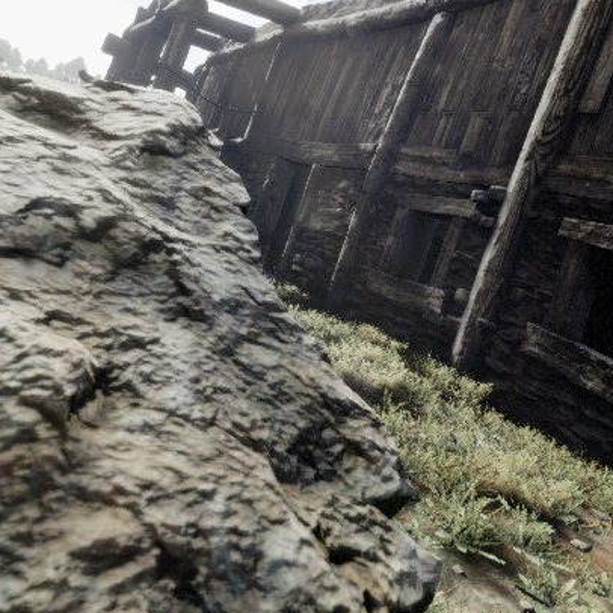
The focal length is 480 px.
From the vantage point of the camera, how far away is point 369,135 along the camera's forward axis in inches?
295

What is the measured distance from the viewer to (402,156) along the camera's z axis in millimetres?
6680

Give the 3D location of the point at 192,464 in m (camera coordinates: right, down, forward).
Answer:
(-0.18, 0.25, 0.78)

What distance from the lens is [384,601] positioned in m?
0.77

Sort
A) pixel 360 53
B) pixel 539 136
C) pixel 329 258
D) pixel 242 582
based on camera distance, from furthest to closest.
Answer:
pixel 360 53 > pixel 329 258 > pixel 539 136 > pixel 242 582

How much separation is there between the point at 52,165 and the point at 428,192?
219 inches

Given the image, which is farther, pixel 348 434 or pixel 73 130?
pixel 73 130

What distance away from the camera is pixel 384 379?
13.6ft

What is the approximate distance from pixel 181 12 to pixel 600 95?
806 centimetres

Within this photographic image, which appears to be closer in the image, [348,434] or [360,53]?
[348,434]

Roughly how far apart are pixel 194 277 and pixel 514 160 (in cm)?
522

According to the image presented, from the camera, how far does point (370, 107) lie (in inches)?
300

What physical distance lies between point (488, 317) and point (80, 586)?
16.4 ft

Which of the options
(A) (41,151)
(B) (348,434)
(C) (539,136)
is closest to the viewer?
(B) (348,434)

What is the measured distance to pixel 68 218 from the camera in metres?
1.15

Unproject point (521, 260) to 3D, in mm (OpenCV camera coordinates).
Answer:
(2302, -501, 5002)

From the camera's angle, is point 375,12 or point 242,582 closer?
point 242,582

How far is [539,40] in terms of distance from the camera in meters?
5.38

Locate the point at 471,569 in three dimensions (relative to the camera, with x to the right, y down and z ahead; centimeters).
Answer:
(72, 113, 210)

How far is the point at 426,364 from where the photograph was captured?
4864 mm

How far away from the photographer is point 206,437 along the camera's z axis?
33.3 inches

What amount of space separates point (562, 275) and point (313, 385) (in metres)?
4.32

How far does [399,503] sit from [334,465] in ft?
0.55
